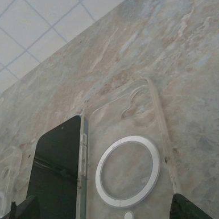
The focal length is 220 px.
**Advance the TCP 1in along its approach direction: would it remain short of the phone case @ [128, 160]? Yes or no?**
yes

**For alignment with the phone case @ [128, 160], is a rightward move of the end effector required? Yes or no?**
yes

